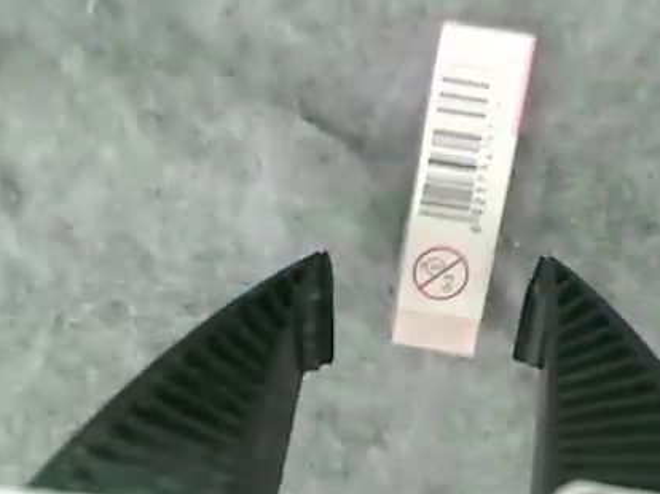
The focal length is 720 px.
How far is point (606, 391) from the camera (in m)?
0.095
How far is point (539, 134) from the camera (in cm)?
13.8
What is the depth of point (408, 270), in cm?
12.8
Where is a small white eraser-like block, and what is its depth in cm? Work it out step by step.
Position in the image: (483, 66)
Edges: (429, 348), (489, 28)
Apparent span = sqrt((489 - 429)^2 + (348 - 28)^2) = 326 px
True span ≈ 5.8 cm
Distance = focal length * true span / apparent span = 720 * 5.8 / 326 = 12.8 cm
